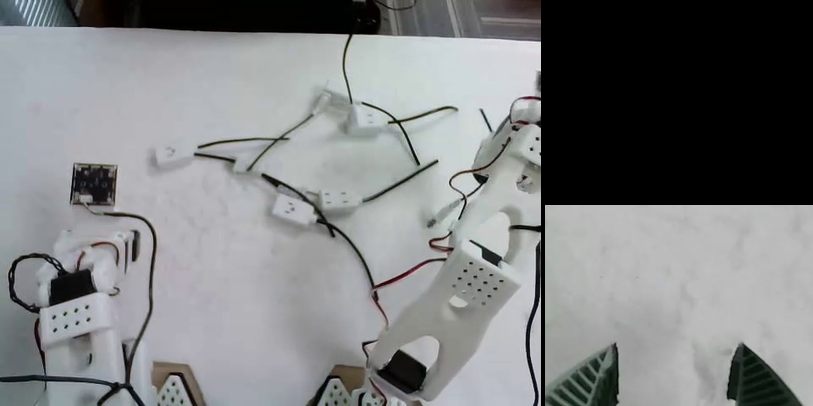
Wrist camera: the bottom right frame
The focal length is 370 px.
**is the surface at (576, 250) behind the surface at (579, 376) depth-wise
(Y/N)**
Y

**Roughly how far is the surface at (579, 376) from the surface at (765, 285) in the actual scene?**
10.2 cm

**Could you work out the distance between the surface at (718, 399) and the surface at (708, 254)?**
6.8 cm

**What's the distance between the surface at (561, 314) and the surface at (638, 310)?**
4.0 cm

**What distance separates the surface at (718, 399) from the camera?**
17.1 cm

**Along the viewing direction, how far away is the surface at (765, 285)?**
17.6 cm

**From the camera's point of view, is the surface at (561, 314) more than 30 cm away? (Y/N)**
N

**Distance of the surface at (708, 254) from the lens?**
18.1 cm

